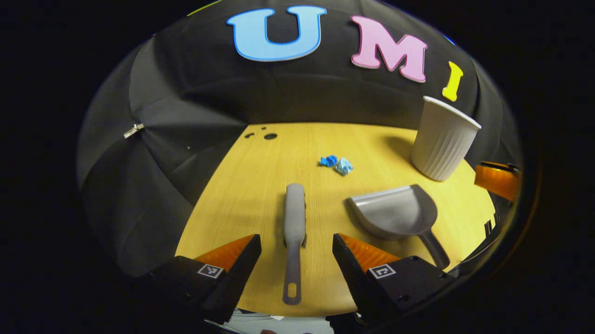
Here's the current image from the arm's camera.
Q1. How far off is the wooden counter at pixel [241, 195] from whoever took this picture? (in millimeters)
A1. Close to 352 mm.

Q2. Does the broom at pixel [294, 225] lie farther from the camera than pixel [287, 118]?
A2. No

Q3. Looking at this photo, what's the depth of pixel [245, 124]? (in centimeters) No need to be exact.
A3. Close to 64 cm.

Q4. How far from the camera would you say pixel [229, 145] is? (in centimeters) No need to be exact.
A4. 68 cm from the camera.

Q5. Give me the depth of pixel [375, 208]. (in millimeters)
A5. 297 mm, roughly.

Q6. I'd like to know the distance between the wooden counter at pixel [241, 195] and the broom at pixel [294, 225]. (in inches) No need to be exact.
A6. Around 7 in, point to point.

